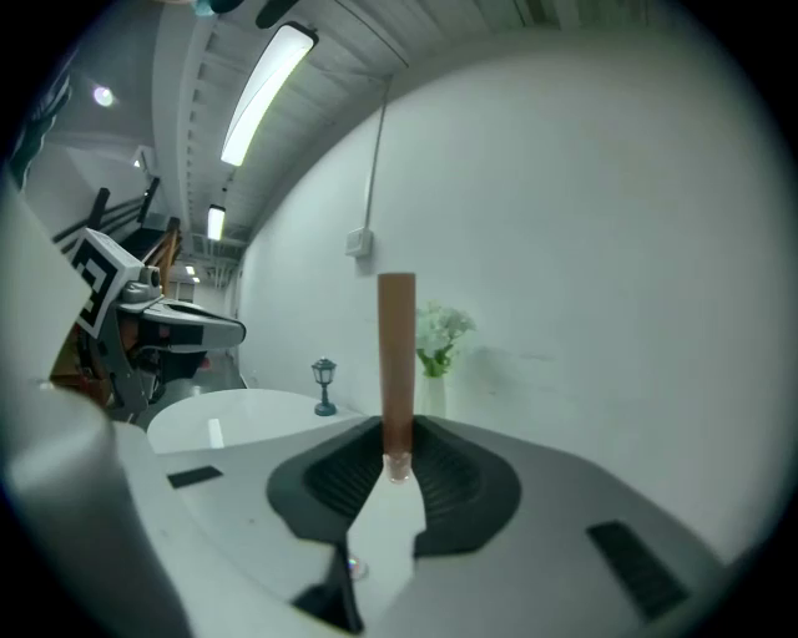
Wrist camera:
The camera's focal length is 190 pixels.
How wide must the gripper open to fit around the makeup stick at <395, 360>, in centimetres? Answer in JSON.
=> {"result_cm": 1.7}
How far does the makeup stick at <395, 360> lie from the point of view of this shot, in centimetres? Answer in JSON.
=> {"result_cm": 8.7}
